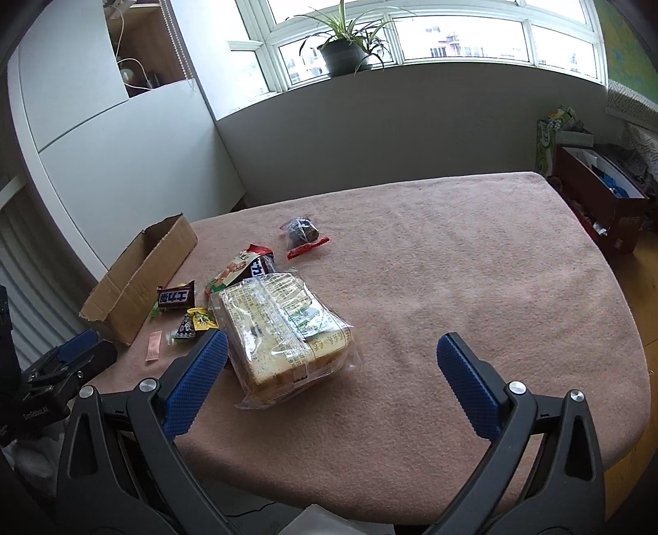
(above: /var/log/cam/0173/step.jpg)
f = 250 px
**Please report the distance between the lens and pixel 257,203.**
96 centimetres

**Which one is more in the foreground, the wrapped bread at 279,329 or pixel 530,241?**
the wrapped bread at 279,329

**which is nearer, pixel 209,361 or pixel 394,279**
pixel 209,361

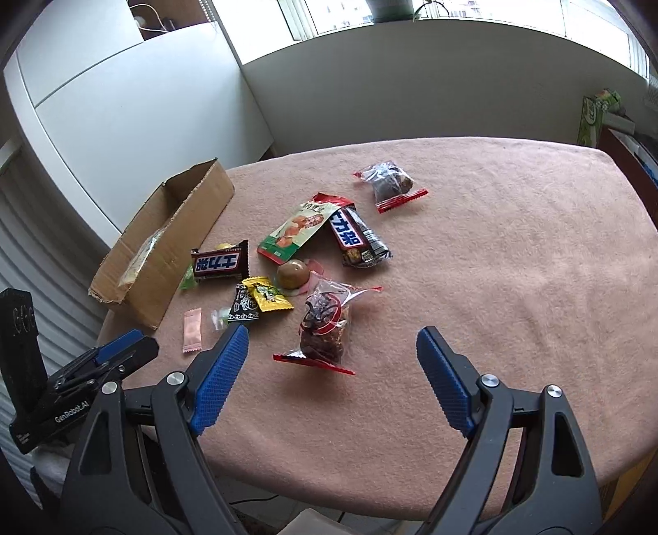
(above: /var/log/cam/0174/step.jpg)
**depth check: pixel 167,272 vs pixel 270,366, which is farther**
pixel 167,272

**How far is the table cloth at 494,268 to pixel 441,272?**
5 centimetres

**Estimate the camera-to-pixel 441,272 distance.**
18 centimetres

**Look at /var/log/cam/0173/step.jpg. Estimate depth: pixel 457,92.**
56 centimetres

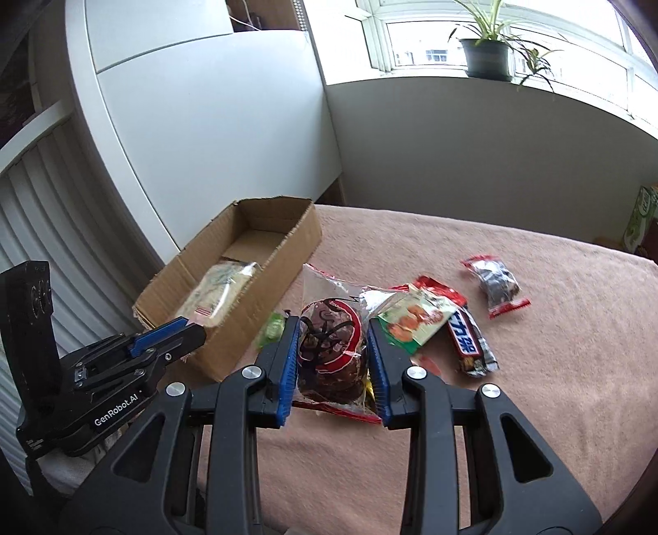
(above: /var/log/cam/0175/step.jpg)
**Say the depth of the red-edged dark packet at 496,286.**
22 centimetres

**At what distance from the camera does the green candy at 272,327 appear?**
26 centimetres

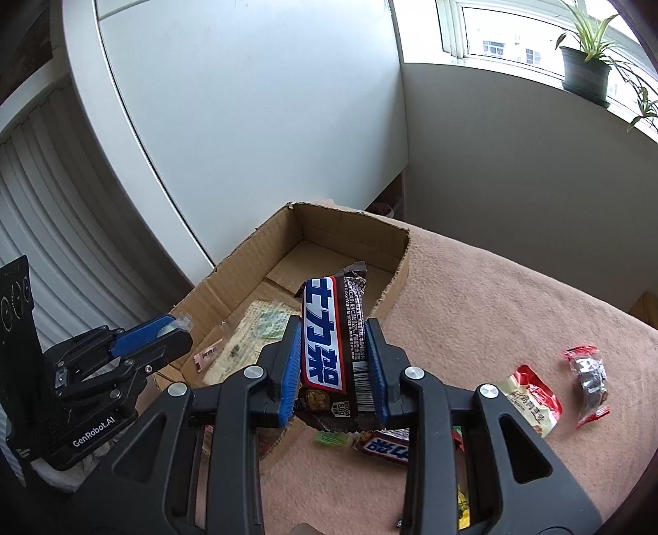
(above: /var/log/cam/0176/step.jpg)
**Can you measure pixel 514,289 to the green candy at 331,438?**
24 centimetres

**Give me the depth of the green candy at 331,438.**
17 centimetres

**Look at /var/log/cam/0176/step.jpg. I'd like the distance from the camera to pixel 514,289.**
23 centimetres

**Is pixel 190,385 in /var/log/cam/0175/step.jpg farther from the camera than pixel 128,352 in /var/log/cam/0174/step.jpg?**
yes

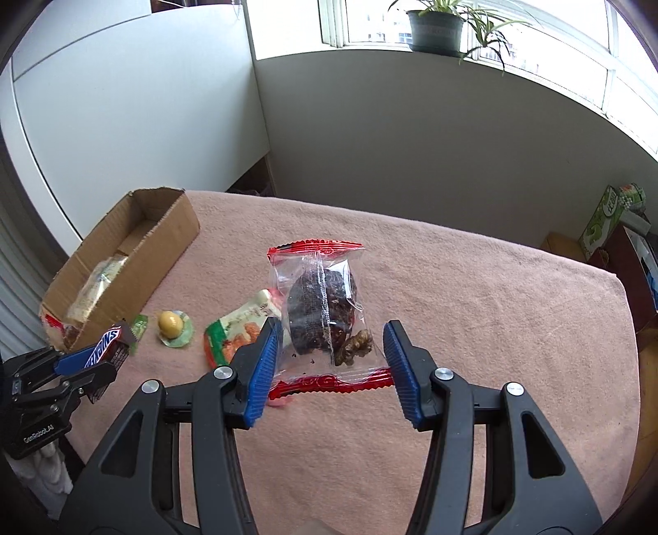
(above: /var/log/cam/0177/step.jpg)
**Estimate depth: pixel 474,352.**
18 centimetres

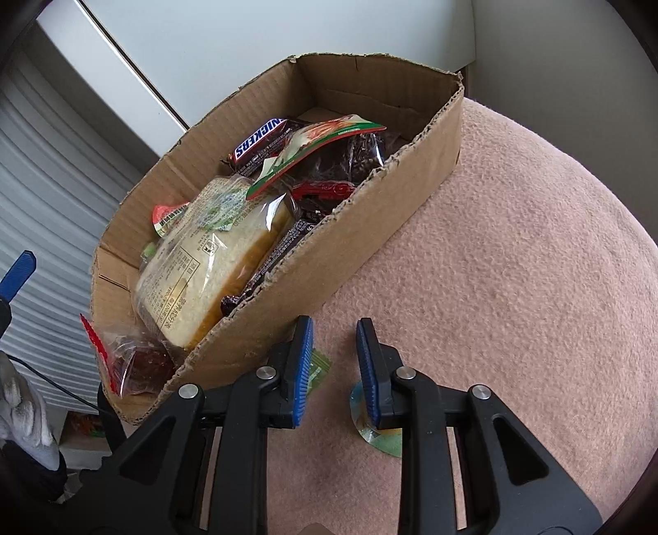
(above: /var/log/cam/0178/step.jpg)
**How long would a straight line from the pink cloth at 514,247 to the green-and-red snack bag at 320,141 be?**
12 centimetres

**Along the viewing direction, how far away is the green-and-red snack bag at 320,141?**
11 centimetres

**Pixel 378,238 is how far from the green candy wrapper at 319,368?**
7 centimetres

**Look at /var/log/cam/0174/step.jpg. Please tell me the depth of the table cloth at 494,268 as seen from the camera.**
17 centimetres

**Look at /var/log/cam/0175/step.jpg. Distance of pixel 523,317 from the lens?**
20 centimetres

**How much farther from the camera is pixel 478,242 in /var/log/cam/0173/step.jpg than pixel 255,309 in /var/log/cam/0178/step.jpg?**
16 centimetres

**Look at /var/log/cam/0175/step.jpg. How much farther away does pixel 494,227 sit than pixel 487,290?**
8 centimetres

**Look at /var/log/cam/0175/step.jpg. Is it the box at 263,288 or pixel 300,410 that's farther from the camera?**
the box at 263,288

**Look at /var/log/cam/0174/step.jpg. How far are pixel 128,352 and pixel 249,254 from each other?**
17 centimetres

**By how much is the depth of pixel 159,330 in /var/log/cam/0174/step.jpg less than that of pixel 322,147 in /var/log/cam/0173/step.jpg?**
54 centimetres

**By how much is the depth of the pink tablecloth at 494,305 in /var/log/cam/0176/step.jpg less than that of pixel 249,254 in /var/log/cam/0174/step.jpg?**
5 centimetres

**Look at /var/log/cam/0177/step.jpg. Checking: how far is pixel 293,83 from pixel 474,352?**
72 centimetres

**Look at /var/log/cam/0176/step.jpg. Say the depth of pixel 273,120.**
31 centimetres

